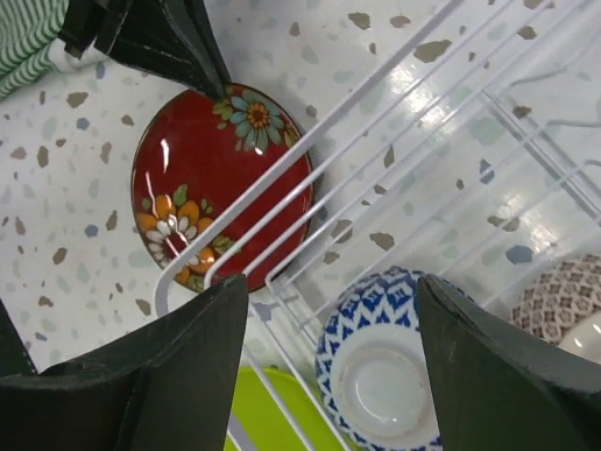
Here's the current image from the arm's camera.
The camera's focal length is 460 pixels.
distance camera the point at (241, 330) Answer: 14.1 cm
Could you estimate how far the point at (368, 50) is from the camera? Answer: 32.7 cm
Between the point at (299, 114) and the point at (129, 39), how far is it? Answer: 12.4 cm
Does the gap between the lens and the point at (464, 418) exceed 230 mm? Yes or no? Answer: no
